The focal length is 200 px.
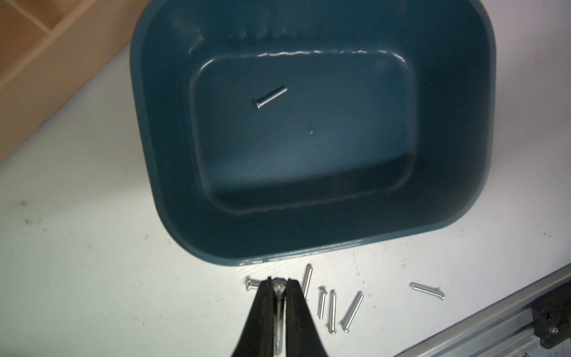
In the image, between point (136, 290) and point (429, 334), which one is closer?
point (136, 290)

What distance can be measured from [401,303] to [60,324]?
0.35 meters

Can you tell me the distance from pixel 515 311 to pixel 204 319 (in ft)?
1.31

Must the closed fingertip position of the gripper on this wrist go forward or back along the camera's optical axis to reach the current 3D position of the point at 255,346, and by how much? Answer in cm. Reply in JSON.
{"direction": "back", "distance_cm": 3.6}

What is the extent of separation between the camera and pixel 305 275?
216mm

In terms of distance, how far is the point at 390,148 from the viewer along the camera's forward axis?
0.689ft

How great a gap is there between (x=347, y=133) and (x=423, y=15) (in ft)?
0.33

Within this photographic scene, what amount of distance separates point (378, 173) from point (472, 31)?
0.12 meters

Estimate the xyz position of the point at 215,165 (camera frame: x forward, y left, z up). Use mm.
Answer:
(184, 61, 9)

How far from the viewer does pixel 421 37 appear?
0.17m

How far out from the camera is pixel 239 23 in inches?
5.92

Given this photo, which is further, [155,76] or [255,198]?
[255,198]

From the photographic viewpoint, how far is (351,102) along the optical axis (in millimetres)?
197

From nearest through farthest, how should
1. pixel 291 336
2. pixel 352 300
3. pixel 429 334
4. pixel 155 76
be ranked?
pixel 291 336
pixel 155 76
pixel 352 300
pixel 429 334

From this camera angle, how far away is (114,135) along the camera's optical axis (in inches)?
6.70

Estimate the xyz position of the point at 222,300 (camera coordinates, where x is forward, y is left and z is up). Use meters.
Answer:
(0.204, 0.061, -0.119)

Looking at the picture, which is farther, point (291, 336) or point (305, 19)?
point (305, 19)

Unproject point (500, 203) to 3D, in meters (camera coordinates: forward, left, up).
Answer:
(0.244, -0.267, -0.032)

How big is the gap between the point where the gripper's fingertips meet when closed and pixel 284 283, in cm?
0.7

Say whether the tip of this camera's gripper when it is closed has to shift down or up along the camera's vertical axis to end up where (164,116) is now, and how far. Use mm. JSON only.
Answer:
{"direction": "up", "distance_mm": 88}

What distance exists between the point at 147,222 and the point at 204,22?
163 mm

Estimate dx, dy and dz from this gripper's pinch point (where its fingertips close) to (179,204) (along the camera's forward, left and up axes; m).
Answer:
(0.043, 0.071, 0.032)

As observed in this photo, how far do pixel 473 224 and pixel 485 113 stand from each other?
149mm

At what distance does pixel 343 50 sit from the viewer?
188 mm

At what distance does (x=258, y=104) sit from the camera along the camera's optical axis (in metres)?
0.18

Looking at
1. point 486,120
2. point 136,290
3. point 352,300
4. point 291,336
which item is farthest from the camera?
point 352,300

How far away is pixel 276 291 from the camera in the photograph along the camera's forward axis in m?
0.09
